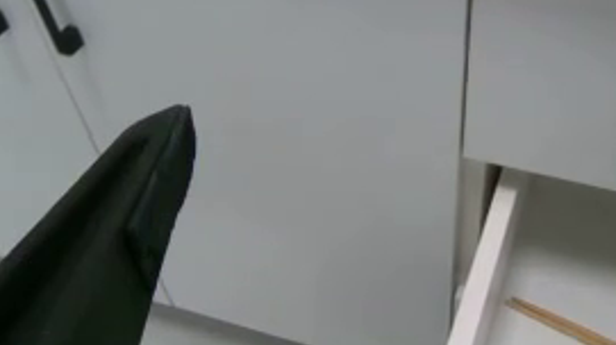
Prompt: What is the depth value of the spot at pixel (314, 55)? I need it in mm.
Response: 593 mm

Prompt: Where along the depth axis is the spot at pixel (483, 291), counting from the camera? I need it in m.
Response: 0.568 m

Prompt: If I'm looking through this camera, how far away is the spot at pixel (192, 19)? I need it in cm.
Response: 62.0 cm

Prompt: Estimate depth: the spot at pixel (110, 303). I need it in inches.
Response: 3.9 in

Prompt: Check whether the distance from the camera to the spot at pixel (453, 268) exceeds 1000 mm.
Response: No

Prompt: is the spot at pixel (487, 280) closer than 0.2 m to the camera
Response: No

